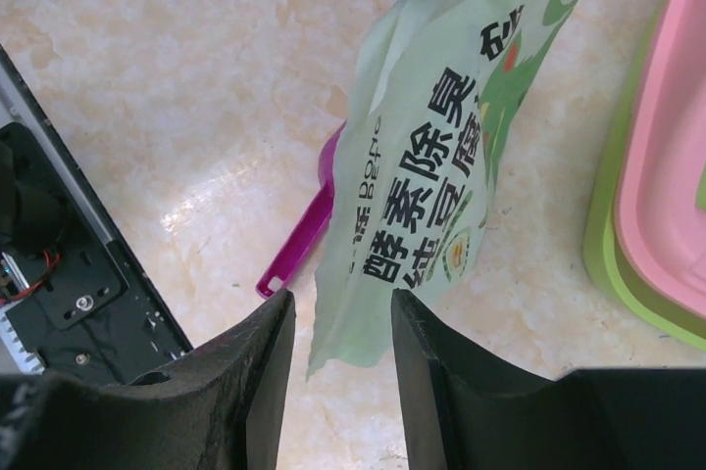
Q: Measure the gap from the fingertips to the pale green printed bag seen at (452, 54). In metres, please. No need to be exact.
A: Around 0.10 m, I'd say.
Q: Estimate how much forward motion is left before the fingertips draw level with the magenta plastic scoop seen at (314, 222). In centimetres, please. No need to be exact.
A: 18 cm.
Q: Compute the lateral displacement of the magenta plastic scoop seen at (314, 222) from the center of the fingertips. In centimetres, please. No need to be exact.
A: 3 cm to the left, approximately.
